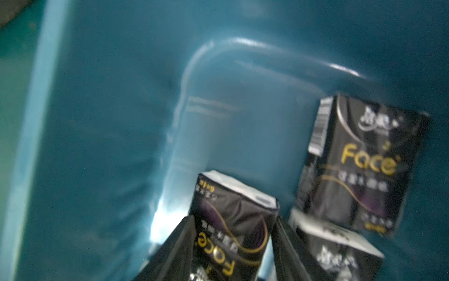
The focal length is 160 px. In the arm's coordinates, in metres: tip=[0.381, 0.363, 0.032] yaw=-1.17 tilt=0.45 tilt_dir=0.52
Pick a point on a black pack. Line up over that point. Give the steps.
Black pack: pixel (367, 138)
Going straight down, the gripper lands at: (227, 228)
Error right in the picture ≈ 0.074 m
Error up in the picture ≈ 0.052 m
Picture right, in the arm's axes = (cos(yaw), sin(yaw)) = (cos(-1.17), sin(-1.17)) = (0.390, -0.921)
Picture up, in the arm's axes = (-sin(yaw), cos(yaw)) = (0.921, 0.390)
Move = error right × picture right + error up × picture up = 0.074 × (0.390, -0.921) + 0.052 × (0.921, 0.390) = (0.077, -0.048) m
Target = tip + move = (0.381, 0.363) + (0.077, -0.048) = (0.458, 0.315) m
Length of the move = √(0.077² + (-0.048)²) = 0.091 m
Already lined up (within 0.02 m)? 0.091 ≥ 0.02, so no
